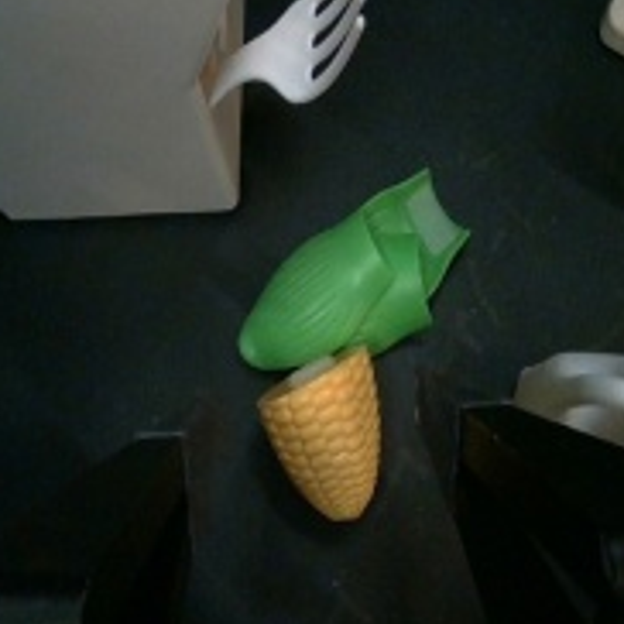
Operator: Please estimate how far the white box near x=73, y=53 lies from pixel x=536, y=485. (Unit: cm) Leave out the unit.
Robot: 12.5
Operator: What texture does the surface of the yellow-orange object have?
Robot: Bumpy rows of kernels
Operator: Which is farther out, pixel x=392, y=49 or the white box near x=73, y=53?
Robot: pixel x=392, y=49
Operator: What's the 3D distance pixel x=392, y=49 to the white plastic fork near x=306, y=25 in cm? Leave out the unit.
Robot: 9.1
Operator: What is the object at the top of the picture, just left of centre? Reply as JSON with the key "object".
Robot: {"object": "white fork"}
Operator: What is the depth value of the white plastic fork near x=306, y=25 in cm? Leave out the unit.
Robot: 13.4
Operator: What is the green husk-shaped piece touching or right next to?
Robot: The yellow toy corn piece
